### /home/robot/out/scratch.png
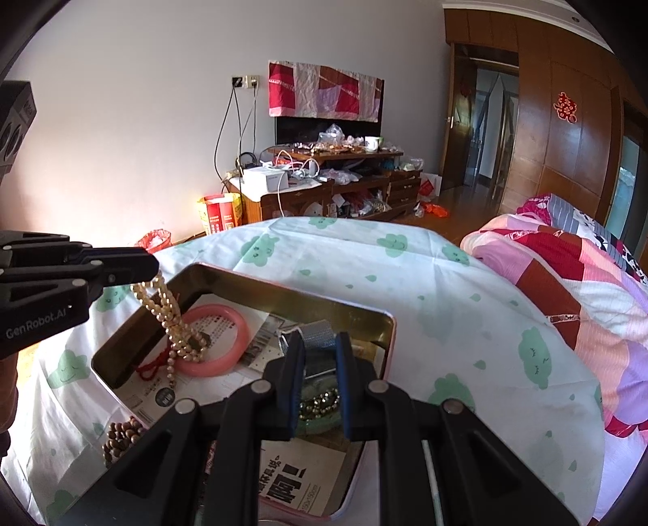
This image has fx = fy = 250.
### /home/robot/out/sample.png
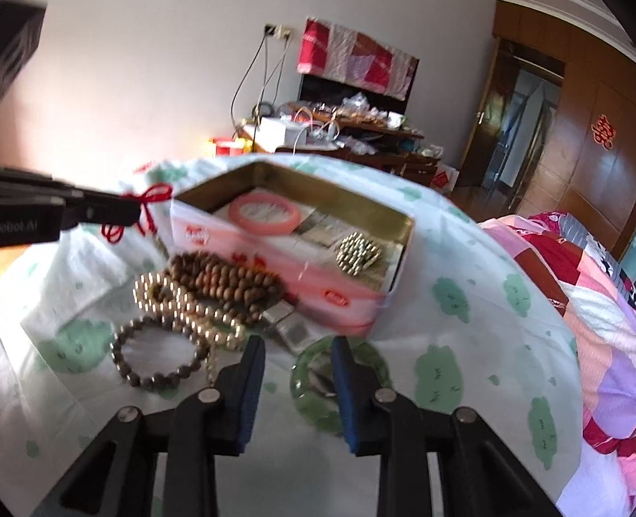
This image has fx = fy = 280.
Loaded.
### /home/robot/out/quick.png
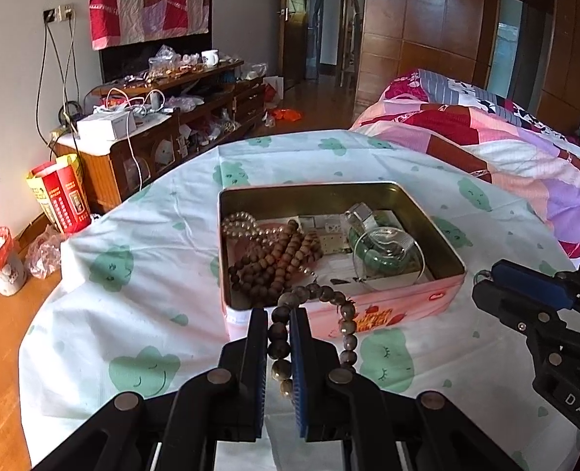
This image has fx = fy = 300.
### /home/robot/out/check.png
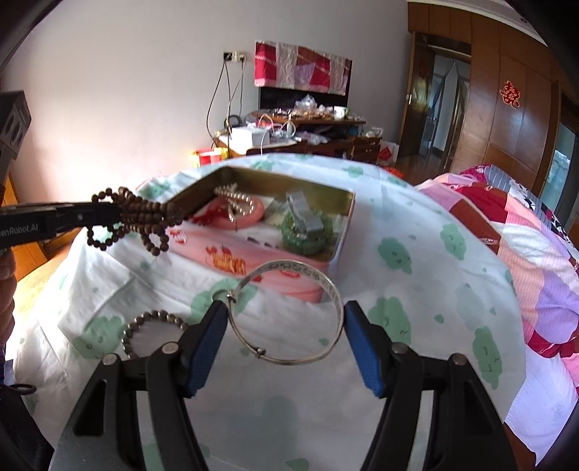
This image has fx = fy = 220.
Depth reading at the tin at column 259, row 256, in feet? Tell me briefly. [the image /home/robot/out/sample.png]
It's 0.6 feet away.
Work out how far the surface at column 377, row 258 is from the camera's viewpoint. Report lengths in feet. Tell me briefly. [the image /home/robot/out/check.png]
I'd estimate 0.8 feet.
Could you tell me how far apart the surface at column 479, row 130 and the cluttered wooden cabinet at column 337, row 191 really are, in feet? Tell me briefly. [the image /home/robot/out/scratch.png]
Somewhere around 11.4 feet.
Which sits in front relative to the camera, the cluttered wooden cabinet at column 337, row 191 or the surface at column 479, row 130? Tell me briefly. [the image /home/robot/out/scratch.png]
The cluttered wooden cabinet at column 337, row 191 sits closer.
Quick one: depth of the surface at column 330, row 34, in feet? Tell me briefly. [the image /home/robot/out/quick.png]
13.6 feet or so.
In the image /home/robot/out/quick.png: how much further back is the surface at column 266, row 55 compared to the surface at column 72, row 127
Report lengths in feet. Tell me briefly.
About 5.3 feet.
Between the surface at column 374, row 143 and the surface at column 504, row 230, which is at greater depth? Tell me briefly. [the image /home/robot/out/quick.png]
The surface at column 374, row 143 is deeper.
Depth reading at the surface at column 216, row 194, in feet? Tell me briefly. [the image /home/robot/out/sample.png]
That's 0.9 feet.
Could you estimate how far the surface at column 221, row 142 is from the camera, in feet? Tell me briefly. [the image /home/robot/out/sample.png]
Around 4.3 feet.
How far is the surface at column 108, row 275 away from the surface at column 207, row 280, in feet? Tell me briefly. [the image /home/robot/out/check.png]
That's roughly 0.4 feet.
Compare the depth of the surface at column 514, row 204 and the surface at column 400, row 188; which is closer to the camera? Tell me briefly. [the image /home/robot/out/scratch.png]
I'd say the surface at column 400, row 188.
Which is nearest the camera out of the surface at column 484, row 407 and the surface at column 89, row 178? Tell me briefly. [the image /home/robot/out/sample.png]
The closer one is the surface at column 484, row 407.
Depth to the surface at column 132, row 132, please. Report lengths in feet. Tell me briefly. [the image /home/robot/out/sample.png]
Somewhere near 3.6 feet.
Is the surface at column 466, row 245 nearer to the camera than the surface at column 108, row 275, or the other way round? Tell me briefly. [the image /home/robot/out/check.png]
The surface at column 108, row 275, by the look of it.
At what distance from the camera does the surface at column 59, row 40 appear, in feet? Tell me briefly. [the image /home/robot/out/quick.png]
About 2.7 feet from the camera.
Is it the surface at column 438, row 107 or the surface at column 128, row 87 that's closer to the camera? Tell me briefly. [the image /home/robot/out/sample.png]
The surface at column 128, row 87 is nearer the lens.
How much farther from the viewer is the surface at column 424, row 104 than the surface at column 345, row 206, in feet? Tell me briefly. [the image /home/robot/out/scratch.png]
About 1.2 feet.
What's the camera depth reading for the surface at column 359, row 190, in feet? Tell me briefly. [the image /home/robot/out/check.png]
1.2 feet from the camera.
